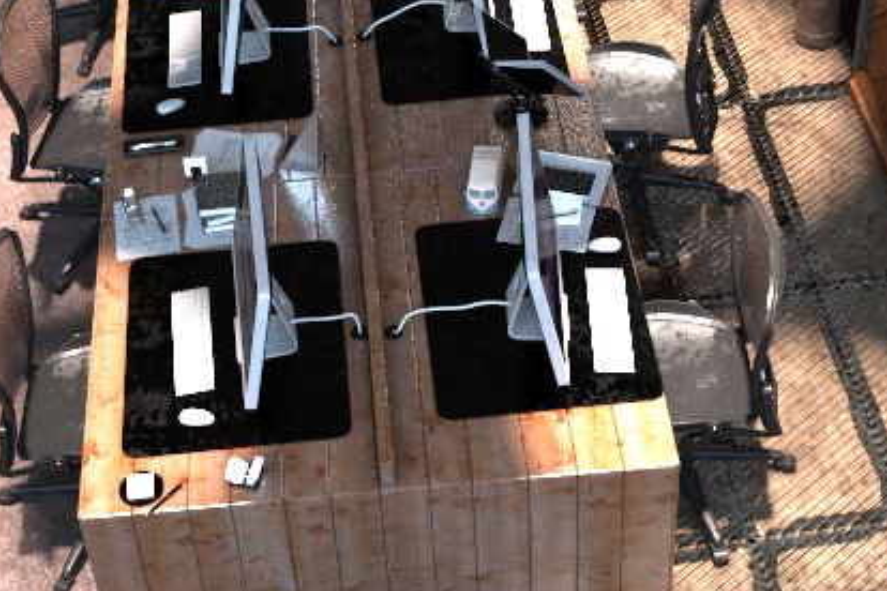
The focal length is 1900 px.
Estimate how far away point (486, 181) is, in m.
6.338
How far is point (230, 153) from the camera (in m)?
6.641
